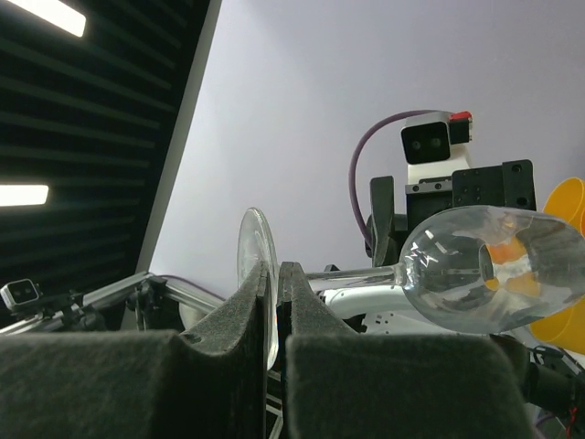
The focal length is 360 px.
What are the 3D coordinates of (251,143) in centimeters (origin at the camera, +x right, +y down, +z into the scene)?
(-10.6, -19.6, 90.4)

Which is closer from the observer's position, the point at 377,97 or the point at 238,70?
the point at 377,97

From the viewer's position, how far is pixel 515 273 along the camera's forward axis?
0.169 m

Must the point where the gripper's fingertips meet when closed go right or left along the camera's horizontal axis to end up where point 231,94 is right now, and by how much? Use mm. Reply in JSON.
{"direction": "left", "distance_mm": 150}

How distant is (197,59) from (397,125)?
6.867 feet

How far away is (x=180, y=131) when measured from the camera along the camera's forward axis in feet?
8.407

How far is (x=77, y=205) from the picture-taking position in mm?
2131

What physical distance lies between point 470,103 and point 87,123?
1971 millimetres

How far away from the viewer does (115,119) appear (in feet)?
7.129

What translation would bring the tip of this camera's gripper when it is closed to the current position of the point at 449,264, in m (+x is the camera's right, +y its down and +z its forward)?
(0.083, 0.003, 0.028)

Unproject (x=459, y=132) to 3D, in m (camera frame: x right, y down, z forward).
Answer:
(0.149, -0.080, 0.323)

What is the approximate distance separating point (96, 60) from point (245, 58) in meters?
1.437

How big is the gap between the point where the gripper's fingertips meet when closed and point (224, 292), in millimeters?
862

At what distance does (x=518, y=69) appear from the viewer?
0.762 m

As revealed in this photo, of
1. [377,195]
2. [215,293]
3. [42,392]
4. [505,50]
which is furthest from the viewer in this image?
[215,293]

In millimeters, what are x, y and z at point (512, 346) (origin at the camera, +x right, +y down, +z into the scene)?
(340, 195, 555)

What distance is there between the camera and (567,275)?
0.170m

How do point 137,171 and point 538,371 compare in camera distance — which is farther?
point 137,171

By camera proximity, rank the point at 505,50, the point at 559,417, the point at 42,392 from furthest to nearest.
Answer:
the point at 505,50 → the point at 559,417 → the point at 42,392

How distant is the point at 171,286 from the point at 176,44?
209.4cm

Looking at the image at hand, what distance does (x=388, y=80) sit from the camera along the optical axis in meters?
0.821

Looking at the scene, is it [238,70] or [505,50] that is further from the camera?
[238,70]

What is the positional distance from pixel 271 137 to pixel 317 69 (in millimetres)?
192

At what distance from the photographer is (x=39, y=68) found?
1.618m

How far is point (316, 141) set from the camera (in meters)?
0.871

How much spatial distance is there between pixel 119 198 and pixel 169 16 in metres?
1.236

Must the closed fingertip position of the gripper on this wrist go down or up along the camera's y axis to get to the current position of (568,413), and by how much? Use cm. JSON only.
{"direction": "down", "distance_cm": 27.1}
